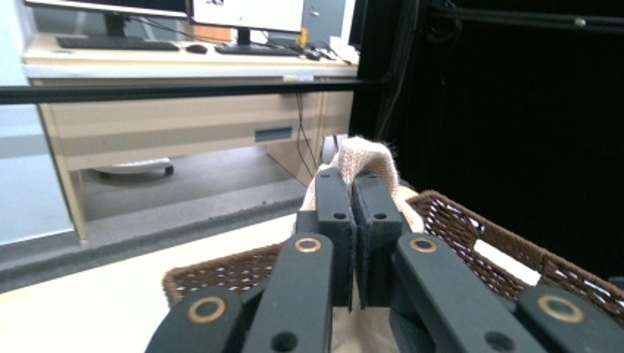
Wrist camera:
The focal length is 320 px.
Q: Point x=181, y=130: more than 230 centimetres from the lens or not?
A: No.
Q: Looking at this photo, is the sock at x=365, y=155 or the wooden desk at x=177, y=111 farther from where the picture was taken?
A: The wooden desk is the farther one.
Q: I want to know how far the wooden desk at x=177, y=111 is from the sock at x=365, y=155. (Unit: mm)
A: 1417 millimetres or so.
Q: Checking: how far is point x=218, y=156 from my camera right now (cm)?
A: Close to 222.7 centimetres.
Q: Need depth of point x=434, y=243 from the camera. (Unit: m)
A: About 0.072 metres from the camera.
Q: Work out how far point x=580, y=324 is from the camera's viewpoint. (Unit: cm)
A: Roughly 5.2 centimetres.
